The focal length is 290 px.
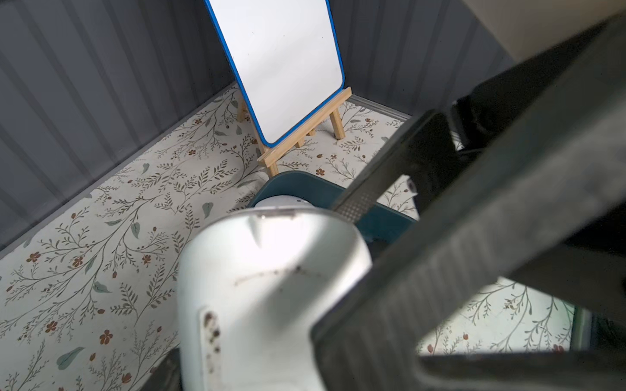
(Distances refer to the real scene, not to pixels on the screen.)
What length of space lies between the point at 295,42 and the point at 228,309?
0.441 metres

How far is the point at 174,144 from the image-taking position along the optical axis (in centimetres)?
56.4

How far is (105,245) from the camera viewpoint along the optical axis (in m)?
0.419

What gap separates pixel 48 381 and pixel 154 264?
17.0cm

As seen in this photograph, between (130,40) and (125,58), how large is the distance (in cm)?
2.9

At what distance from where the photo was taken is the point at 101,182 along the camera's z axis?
496 mm

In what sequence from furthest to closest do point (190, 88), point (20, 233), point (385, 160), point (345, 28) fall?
point (345, 28)
point (190, 88)
point (20, 233)
point (385, 160)

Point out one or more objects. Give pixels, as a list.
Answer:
- white mouse [266, 321]

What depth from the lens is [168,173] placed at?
1.694ft

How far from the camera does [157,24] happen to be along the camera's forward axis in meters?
0.501

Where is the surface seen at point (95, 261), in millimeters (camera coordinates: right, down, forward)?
(-333, 94, 402)

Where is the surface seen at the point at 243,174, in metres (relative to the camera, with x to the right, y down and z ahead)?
(-0.131, -0.036, 0.523)

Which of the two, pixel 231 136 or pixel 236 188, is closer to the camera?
pixel 236 188

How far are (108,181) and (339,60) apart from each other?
0.469 metres

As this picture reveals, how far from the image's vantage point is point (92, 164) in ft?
1.623

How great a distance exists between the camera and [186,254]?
0.243 feet

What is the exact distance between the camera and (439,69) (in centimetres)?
60.4
